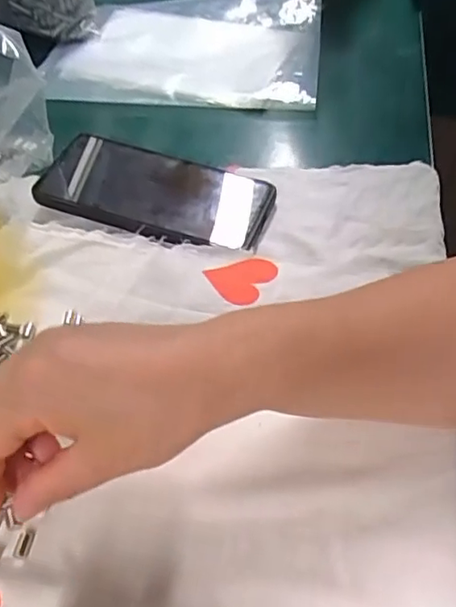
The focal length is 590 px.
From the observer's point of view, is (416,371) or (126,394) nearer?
(126,394)

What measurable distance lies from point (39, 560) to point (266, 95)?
16.22 inches

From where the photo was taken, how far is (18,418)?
0.228 meters

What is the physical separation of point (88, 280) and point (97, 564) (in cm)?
18.8

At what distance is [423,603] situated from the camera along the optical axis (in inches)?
9.93

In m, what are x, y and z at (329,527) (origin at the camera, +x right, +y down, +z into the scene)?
(0.049, 0.110, 0.276)

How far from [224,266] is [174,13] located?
1.203ft

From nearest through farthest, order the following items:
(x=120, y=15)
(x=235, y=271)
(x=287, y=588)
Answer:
1. (x=287, y=588)
2. (x=235, y=271)
3. (x=120, y=15)

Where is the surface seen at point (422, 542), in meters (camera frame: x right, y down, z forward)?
(0.093, 0.115, 0.269)

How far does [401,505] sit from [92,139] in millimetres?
351

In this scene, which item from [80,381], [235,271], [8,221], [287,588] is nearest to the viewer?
[80,381]

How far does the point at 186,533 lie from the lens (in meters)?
0.276

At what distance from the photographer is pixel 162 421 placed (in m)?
0.234

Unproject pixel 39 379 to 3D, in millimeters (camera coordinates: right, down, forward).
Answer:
(-72, 30, 228)

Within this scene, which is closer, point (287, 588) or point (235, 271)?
point (287, 588)

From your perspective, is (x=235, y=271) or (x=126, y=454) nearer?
(x=126, y=454)

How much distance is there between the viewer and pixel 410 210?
43.3cm

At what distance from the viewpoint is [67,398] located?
228mm

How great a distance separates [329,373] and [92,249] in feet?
0.713

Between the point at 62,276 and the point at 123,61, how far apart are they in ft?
0.939

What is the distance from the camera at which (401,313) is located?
273mm

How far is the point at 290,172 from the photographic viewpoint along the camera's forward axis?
0.470m

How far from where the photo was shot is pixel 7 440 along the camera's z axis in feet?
0.756
